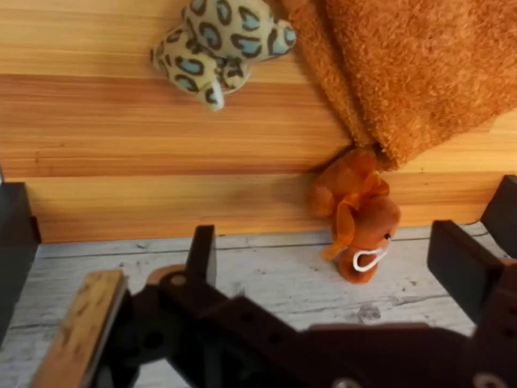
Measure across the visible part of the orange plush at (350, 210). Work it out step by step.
Physical size: about 6.9 cm
Endpoints: (330, 165), (376, 268)
Apparent size = sqrt((376 - 330)^2 + (268 - 165)^2) = 113 px
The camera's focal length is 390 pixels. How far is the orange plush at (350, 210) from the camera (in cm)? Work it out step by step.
Distance from the camera = focal length * physical size / apparent size = 390 * 6.9 / 113 = 23.8 cm
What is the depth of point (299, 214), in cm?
27.1
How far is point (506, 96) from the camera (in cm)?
22.6
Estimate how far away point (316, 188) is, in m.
0.244
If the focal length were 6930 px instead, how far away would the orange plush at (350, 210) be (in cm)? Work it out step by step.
Distance from the camera = focal length * physical size / apparent size = 6930 * 6.9 / 113 = 423.2 cm
